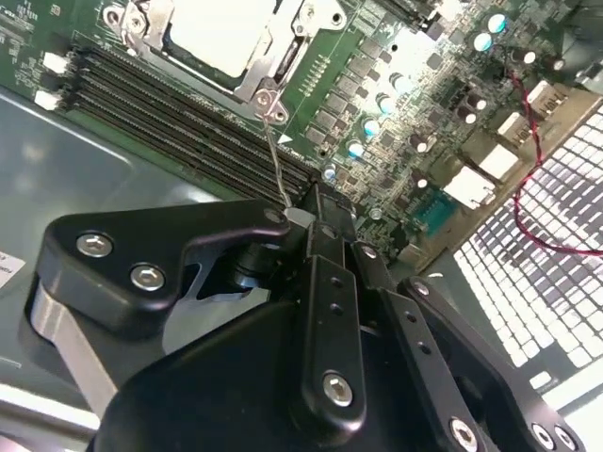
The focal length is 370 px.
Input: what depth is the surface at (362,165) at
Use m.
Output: Looks like 0.221 m.
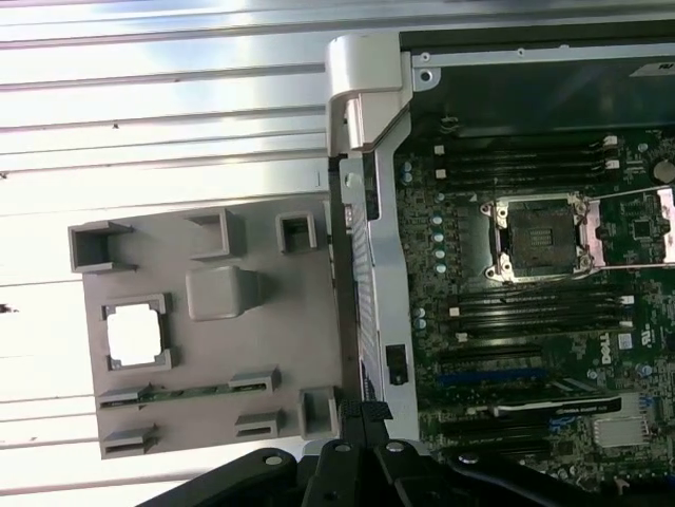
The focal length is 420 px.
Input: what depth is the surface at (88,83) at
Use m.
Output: Looks like 0.379 m.
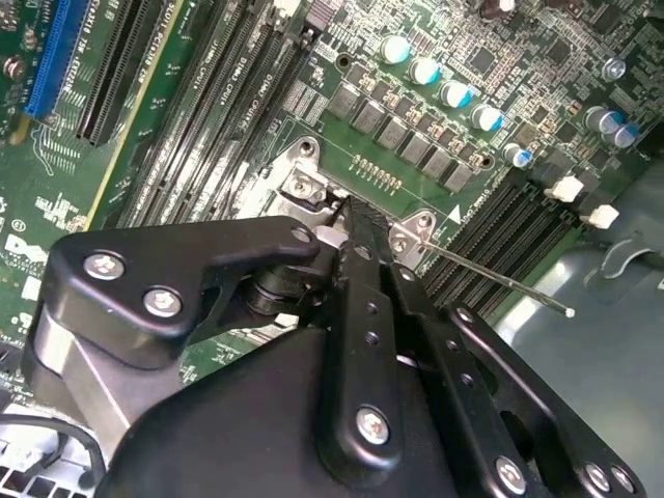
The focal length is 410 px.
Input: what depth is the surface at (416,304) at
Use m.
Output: Looks like 0.116 m.
